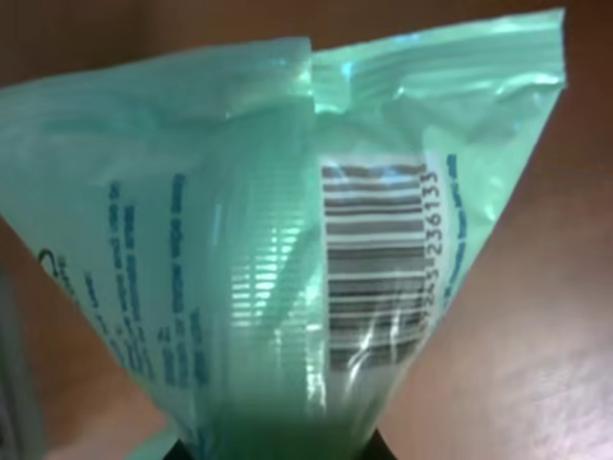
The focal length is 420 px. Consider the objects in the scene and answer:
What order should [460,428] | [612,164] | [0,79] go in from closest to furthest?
[612,164]
[460,428]
[0,79]

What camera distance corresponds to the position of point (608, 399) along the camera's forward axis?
293 mm

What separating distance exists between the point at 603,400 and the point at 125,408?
0.36 meters

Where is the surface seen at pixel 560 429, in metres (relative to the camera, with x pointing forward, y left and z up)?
(0.298, -0.177, -0.140)

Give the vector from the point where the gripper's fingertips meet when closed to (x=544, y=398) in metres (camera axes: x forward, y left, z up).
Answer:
(0.203, -0.172, -0.083)

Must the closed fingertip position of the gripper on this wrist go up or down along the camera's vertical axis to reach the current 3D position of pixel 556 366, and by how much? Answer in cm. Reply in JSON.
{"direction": "down", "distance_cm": 6.0}

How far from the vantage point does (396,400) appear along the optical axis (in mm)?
310

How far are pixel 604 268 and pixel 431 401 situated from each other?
14.9cm

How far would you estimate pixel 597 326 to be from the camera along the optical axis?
29.1cm

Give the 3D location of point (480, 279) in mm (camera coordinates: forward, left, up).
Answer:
(297, -122, -34)

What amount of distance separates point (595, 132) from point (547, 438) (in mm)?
213

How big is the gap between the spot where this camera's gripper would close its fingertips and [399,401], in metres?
0.24

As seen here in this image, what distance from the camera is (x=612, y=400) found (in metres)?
0.29

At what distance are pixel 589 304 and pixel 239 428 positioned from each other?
1.000 ft

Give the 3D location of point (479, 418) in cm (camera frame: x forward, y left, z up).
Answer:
(30.3, -12.4, -13.5)

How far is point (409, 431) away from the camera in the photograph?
0.31 m

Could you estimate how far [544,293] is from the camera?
29.3 centimetres

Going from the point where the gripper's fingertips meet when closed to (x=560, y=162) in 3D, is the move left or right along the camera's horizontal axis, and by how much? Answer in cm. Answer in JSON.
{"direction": "right", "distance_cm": 17.5}

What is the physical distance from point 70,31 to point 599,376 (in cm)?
46.9

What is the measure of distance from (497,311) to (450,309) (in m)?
0.03

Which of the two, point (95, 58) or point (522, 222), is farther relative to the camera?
point (95, 58)

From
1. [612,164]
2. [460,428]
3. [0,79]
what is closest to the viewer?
[612,164]

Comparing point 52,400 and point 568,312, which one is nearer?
point 568,312

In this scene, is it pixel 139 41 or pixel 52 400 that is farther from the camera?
pixel 52 400

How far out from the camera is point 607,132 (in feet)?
0.93

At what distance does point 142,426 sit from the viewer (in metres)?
0.33

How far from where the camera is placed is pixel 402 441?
1.022 ft
